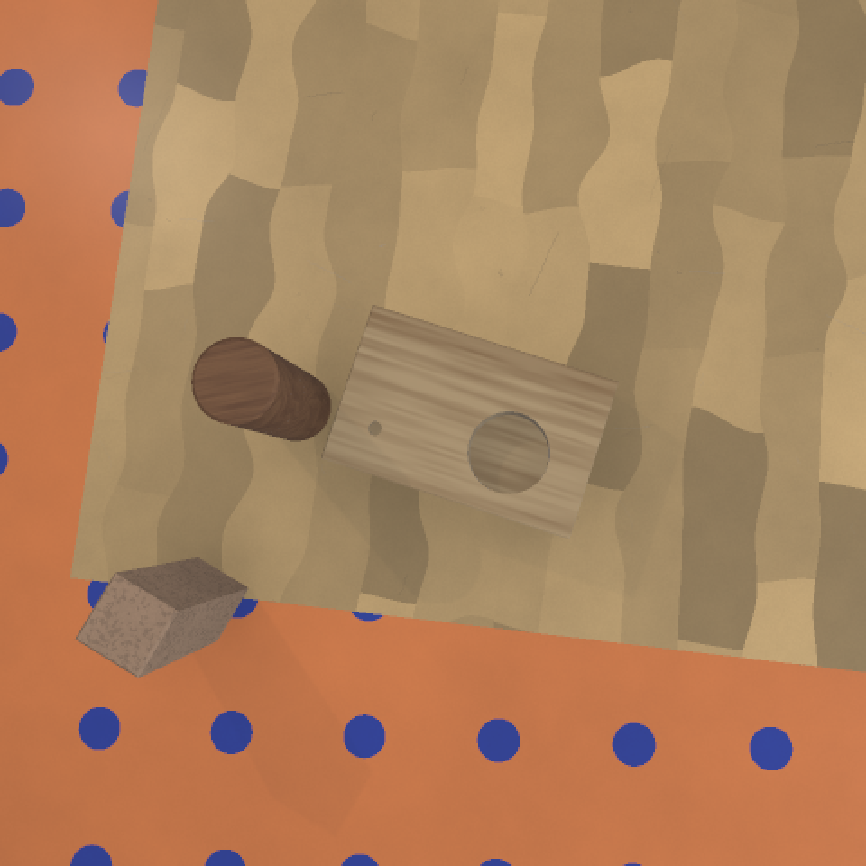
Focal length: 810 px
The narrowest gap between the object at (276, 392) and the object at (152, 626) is 56 mm.
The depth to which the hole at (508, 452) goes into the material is 12 mm.
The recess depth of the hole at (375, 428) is 3 mm.
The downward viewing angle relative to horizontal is 82°.
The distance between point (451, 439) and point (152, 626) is 113 mm.
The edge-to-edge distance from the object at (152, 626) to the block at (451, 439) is 59 mm.
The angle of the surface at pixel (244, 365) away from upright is 90°.
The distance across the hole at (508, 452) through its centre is 29 mm.
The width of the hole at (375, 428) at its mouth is 5 mm.
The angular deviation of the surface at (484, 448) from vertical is 90°.
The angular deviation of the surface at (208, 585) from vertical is 0°.
